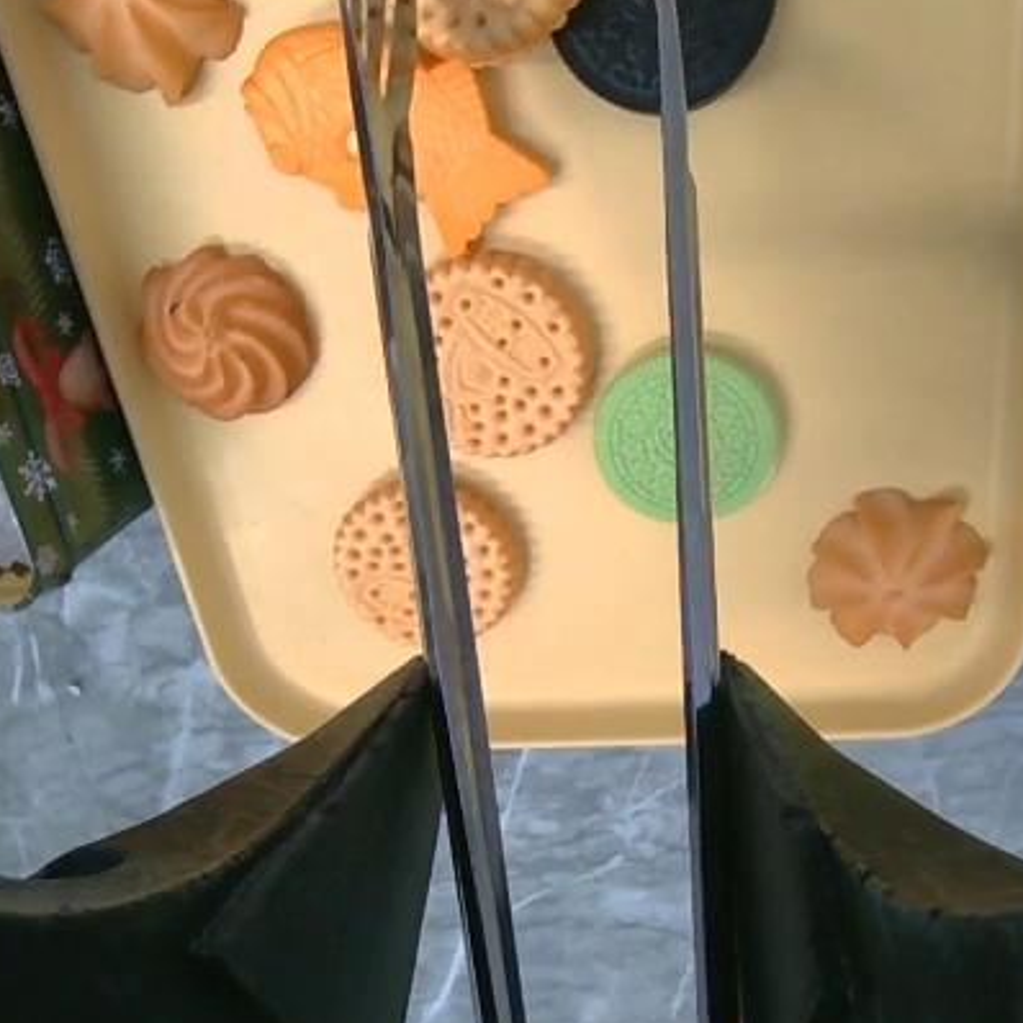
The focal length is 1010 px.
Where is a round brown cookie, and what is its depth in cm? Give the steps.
Location: (510, 330)
Edges: (501, 253), (528, 451)
Apparent span = √((528 − 501)² + (451 − 253)²) = 200 px
Real span ≈ 4.6 cm
Distance from the camera = focal length × real span ÷ apparent span = 1010 × 4.6 ÷ 200 = 23.2 cm
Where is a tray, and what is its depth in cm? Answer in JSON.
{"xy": [882, 170], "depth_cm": 21.6}
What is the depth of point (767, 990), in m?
0.09
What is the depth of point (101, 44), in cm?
21.3
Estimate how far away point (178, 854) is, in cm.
7.8
